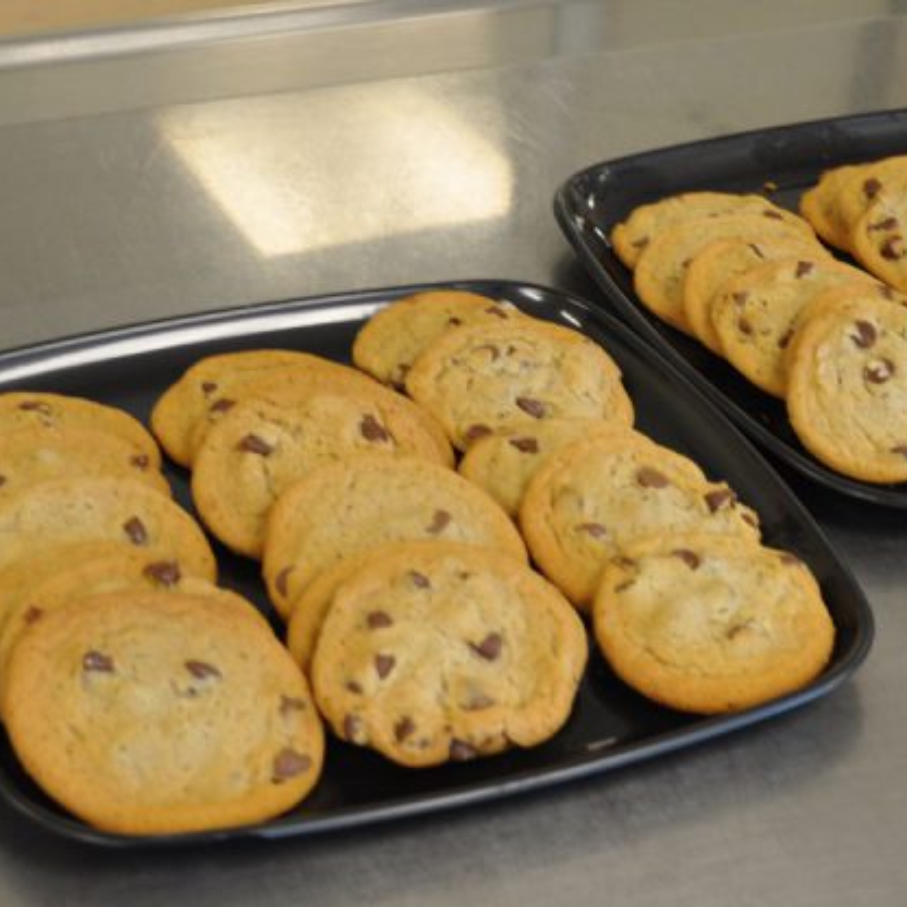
The estimated width of the golden brown cookie located at (164, 714) is 8.6cm.
From the viewpoint of this photo, the golden brown cookie located at (164, 714) is 85.1cm away.
